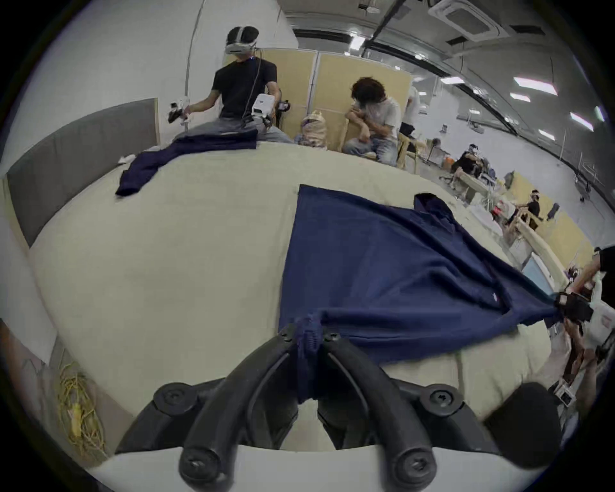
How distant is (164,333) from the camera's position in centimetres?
15.1

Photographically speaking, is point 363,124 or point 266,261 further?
point 363,124

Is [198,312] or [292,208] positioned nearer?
[198,312]

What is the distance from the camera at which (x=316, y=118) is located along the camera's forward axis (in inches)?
60.98

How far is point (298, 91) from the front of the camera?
4.705ft

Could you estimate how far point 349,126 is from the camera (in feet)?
4.264

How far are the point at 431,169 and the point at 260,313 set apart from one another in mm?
6652

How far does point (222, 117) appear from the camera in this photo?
1018mm

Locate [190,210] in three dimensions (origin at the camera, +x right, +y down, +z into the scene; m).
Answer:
(-0.247, -0.076, 0.329)

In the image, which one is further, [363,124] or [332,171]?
[363,124]

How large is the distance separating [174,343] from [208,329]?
0.148ft

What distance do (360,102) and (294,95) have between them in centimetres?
78.3

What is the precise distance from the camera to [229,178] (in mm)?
467

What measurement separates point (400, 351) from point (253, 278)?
0.671 feet

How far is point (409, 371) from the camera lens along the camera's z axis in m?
0.157

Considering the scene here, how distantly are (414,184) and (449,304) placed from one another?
71.4 centimetres

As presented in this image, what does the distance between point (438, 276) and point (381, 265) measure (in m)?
0.130

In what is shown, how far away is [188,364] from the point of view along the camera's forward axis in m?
0.136

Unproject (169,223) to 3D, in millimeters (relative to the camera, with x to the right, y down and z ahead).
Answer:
(-271, -47, 291)

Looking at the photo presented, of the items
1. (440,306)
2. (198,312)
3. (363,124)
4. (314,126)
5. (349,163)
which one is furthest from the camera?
(314,126)

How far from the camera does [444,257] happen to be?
314 mm

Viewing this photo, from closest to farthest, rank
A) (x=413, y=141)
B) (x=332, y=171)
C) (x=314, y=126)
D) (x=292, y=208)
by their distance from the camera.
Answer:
1. (x=292, y=208)
2. (x=332, y=171)
3. (x=314, y=126)
4. (x=413, y=141)

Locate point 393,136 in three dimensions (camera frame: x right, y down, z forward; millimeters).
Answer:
(761, -982, 1308)
